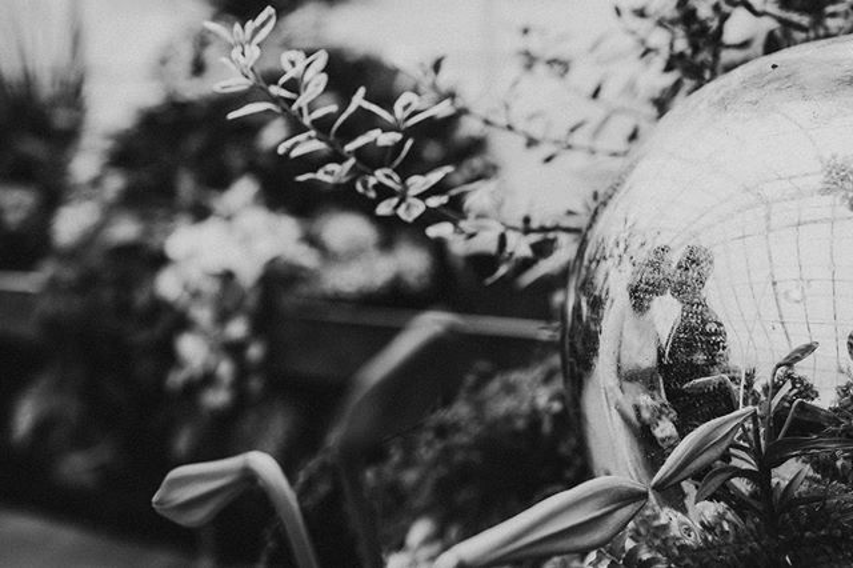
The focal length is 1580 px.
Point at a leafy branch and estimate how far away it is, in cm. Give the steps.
Location: (389, 139)
Edge pixels: (205, 27), (545, 247)
Size in pixels = √((545 - 205)² + (247 - 27)²) = 405 px
Real size ≈ 25.2 cm
Distance = focal length × real size / size in pixels = 1580 × 25.2 / 405 = 98.3 cm
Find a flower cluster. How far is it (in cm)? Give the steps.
Location: (225, 291)
Edge pixels: (199, 403), (249, 179)
Size in pixels = √((249 - 199)² + (403 - 179)²) = 230 px
Real size ≈ 30.0 cm
Distance = focal length × real size / size in pixels = 1580 × 30.0 / 230 = 206.1 cm
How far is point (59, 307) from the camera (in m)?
2.339
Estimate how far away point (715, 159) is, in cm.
88.0
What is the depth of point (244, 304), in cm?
205.9
